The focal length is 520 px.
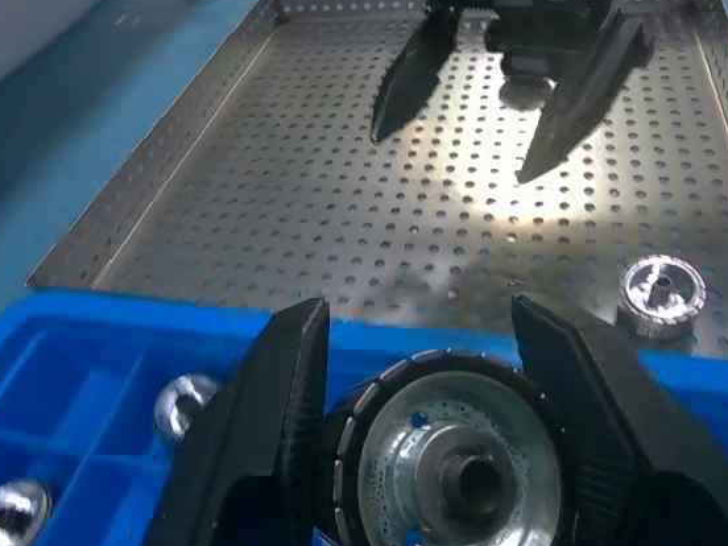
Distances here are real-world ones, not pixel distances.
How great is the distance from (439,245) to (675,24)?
31.5 cm

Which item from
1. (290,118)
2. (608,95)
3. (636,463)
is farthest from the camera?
(290,118)

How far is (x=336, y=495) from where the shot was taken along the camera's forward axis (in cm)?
7.7

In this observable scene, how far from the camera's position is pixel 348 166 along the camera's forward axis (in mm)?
375

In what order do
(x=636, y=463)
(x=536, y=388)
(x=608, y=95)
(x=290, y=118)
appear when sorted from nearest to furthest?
1. (x=636, y=463)
2. (x=536, y=388)
3. (x=608, y=95)
4. (x=290, y=118)

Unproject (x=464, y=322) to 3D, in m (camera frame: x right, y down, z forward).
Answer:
(0.053, 0.026, 0.276)

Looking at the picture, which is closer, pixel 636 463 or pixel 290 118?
pixel 636 463

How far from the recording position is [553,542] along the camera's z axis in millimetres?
75

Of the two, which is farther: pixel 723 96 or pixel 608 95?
pixel 723 96

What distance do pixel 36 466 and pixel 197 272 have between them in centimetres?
14.0

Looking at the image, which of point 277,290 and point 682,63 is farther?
point 682,63

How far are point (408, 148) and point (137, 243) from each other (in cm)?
20.4

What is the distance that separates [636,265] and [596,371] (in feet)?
0.695

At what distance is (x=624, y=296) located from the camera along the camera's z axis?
0.836ft

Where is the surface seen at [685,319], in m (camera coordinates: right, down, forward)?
(0.149, 0.022, 0.238)

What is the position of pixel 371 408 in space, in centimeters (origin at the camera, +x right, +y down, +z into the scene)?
(0.1, 2.1, 8.2)

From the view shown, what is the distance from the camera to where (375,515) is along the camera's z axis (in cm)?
7.7

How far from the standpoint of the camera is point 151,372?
244mm

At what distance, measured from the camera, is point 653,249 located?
29.0cm

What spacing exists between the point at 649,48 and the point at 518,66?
2.33 inches

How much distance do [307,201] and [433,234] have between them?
0.307 ft

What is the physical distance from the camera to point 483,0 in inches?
9.20

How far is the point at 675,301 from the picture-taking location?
0.242m
